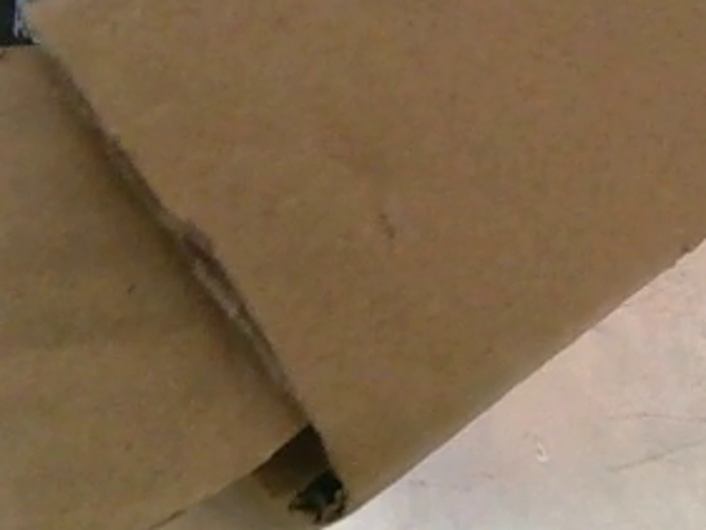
[request] Depth reading at the box at x=473, y=114?
[reply] About 0.104 metres.
[request] Along the viewing direction, how far away is point x=606, y=420?
[reply] About 0.311 metres.
[request] Hey, which is nearer the camera, point x=634, y=21 or point x=6, y=13?
[reply] Point x=634, y=21.
[request] Find the distance between point x=131, y=337 and the camera.
[reply] About 0.086 metres.
[request] Is point x=571, y=403 nearer to the camera than point x=272, y=305, or the other way round?
[reply] Point x=272, y=305.
[request] How much distance separates the camera from point x=486, y=455?
[reply] About 0.376 metres.
